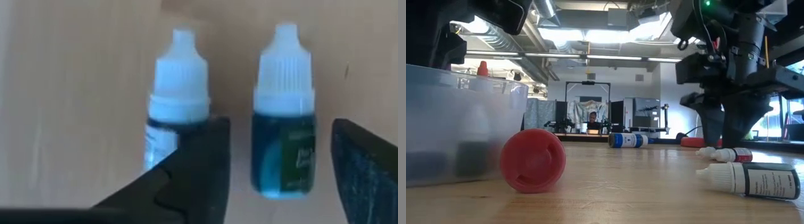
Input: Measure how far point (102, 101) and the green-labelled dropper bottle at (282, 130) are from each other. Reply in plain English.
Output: roughly 6.0 cm
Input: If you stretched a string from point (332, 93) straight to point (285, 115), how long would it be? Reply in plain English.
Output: Just about 2.5 cm.
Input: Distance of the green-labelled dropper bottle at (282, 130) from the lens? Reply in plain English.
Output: 9.9 cm.
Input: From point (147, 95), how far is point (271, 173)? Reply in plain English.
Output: Around 4.7 cm.
